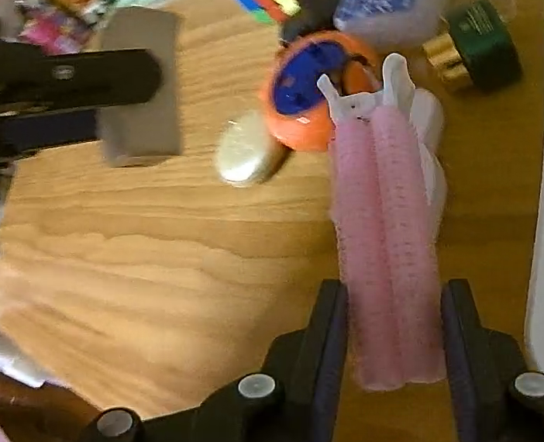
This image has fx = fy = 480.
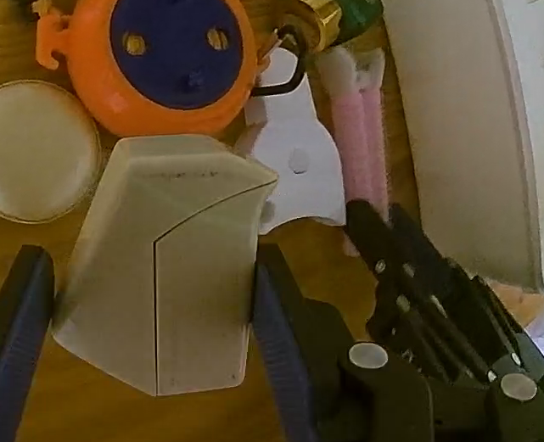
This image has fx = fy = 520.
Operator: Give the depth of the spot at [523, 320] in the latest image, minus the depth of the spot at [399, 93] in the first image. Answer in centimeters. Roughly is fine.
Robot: 25
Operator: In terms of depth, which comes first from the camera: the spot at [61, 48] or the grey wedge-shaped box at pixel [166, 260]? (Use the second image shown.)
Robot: grey wedge-shaped box at pixel [166, 260]
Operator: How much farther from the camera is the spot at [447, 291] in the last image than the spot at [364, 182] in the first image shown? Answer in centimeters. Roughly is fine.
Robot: 12
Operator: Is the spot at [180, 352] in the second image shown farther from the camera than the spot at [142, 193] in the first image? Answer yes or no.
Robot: No
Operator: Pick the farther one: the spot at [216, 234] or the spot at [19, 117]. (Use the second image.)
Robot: spot at [19, 117]
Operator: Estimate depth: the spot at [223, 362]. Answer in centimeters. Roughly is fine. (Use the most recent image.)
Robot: 12
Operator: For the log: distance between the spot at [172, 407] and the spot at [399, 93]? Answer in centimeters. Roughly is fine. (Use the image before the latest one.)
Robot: 26
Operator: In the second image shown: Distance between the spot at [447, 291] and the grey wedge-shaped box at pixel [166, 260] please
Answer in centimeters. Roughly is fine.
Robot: 19
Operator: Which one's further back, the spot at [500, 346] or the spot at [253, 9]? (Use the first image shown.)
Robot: spot at [253, 9]
